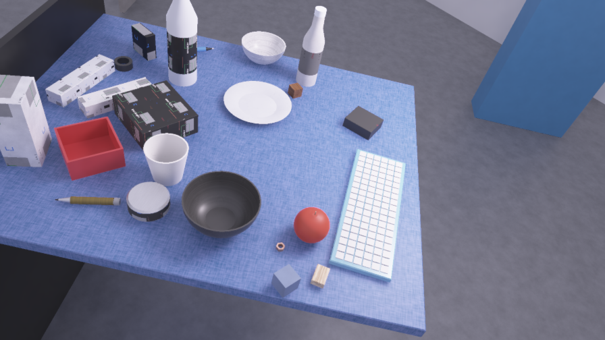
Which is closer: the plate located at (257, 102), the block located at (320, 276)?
the block

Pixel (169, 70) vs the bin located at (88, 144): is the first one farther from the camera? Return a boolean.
true

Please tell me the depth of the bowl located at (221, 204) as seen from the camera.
39.0 in

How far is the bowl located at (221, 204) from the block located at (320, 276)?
10.5 in

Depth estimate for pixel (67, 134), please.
40.0 in

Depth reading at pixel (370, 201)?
41.6 in

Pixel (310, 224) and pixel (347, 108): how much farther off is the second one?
15.6 in

